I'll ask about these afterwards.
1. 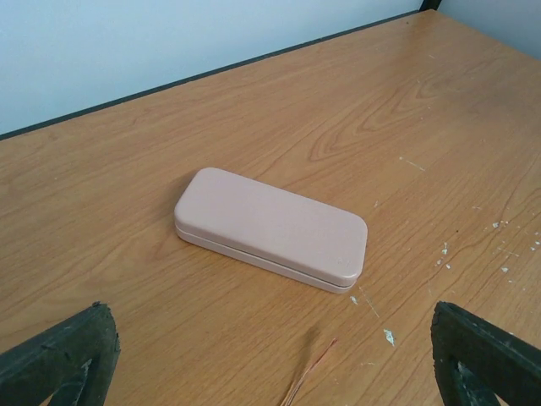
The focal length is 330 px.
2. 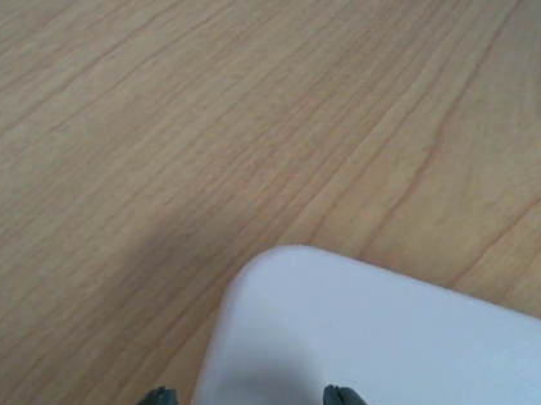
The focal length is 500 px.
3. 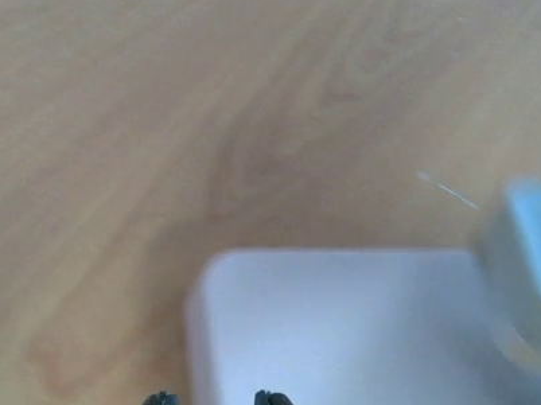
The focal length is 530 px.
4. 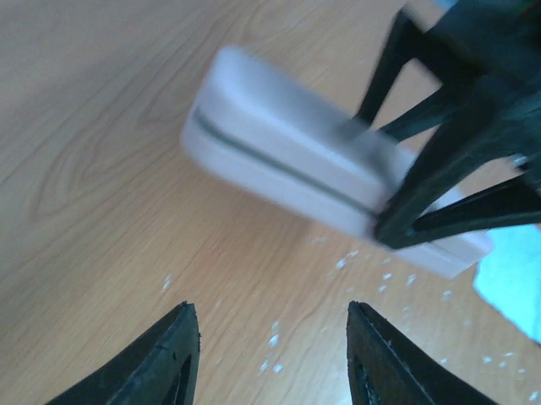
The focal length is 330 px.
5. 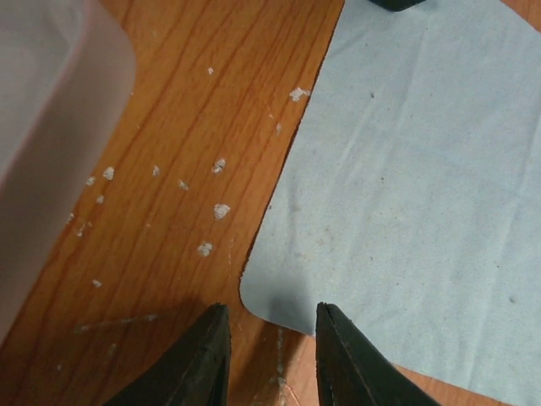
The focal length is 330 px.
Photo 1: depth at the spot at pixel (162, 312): 10 in
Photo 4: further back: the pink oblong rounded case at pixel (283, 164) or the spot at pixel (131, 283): the spot at pixel (131, 283)
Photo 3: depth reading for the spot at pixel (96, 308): 7 in
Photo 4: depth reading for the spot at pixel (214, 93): 4 in
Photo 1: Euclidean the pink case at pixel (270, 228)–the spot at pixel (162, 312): 4 in
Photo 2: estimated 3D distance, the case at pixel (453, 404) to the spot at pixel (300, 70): 4 in
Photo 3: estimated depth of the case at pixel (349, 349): 7 in
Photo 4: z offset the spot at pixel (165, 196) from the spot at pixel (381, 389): 6 in
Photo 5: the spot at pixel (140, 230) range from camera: 4 in
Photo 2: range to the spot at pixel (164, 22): 6 in
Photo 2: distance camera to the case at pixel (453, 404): 4 in
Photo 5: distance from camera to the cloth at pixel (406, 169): 4 in
